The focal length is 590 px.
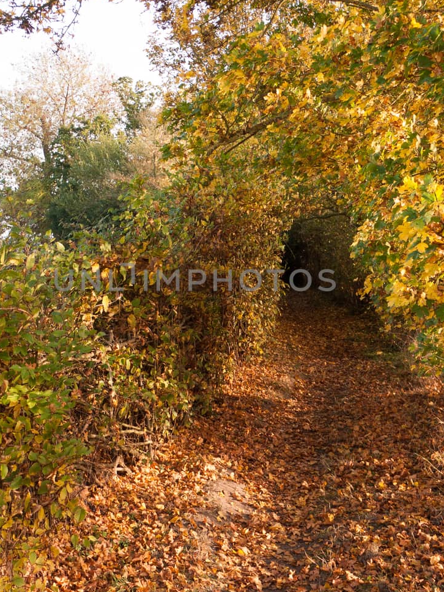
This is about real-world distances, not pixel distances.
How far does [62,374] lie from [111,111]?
27.4 m

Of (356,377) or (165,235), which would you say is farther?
(356,377)

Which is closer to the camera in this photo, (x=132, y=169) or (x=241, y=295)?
(x=241, y=295)

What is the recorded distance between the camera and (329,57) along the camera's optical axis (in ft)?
18.1

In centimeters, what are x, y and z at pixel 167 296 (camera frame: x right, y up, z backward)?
(-65, 0, -705)

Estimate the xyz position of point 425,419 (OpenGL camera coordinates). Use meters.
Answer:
(2.58, -1.56, -7.74)

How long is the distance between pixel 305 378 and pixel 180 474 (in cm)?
545

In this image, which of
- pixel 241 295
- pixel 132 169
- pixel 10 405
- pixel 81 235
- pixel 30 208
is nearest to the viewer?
pixel 10 405

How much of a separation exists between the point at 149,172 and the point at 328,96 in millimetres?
19049

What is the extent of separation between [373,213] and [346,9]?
4.11 metres

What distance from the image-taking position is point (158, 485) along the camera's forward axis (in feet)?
20.6

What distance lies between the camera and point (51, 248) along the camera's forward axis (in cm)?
482

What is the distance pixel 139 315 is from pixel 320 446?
3292mm

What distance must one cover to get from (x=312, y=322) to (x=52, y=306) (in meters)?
13.6

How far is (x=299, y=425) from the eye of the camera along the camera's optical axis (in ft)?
29.4

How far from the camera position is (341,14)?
6.44 metres

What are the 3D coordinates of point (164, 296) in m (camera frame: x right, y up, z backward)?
(-0.69, -0.01, -7.02)

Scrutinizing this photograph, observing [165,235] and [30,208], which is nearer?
[30,208]

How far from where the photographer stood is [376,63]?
467cm

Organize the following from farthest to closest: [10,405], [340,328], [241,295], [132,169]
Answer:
[132,169]
[340,328]
[241,295]
[10,405]

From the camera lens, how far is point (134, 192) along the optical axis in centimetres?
665

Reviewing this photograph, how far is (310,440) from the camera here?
8328 mm

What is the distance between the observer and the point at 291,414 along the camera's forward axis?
9380 millimetres
